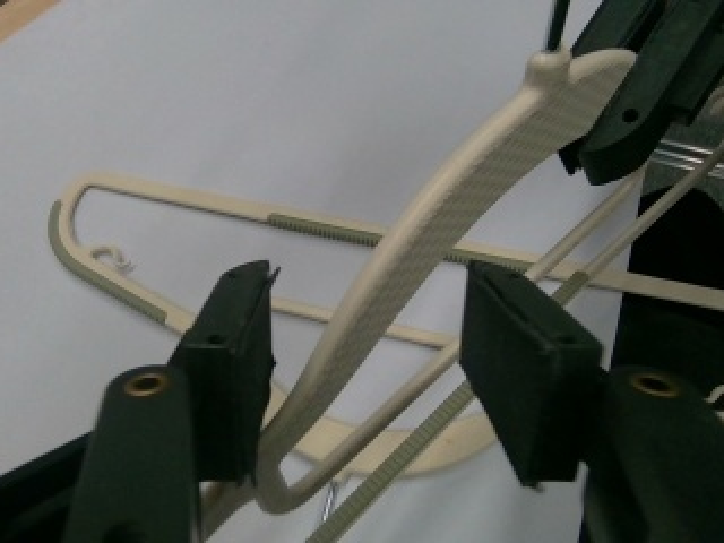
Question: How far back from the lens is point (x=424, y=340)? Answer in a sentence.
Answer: The distance between the lens and point (x=424, y=340) is 23.5 centimeters.

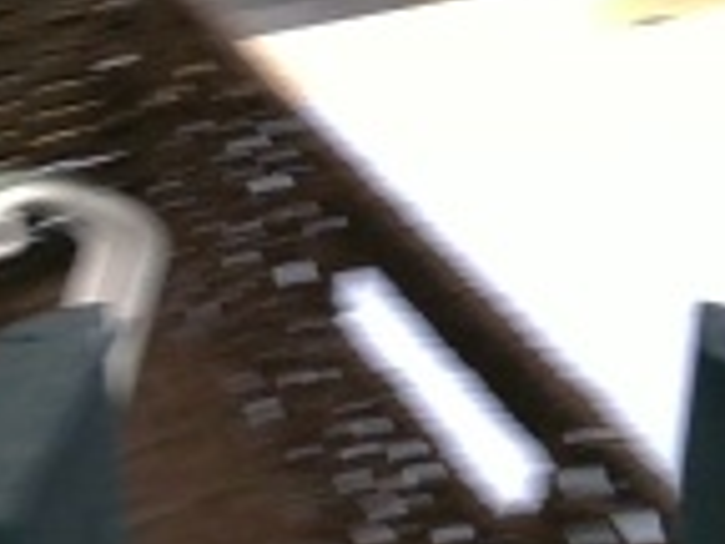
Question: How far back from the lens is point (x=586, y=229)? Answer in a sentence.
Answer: The distance between the lens and point (x=586, y=229) is 46.5 centimeters.

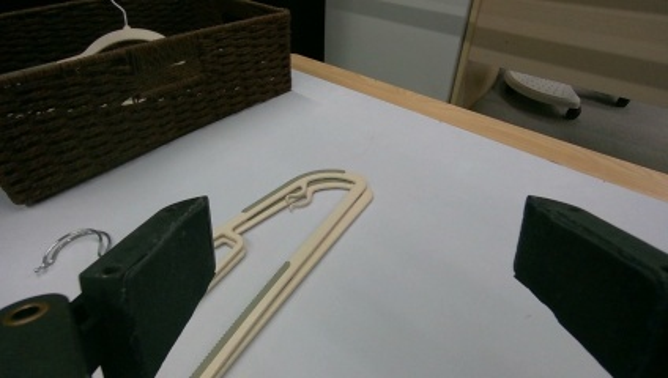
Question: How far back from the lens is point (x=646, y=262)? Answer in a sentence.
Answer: The distance between the lens and point (x=646, y=262) is 6.2 centimeters.

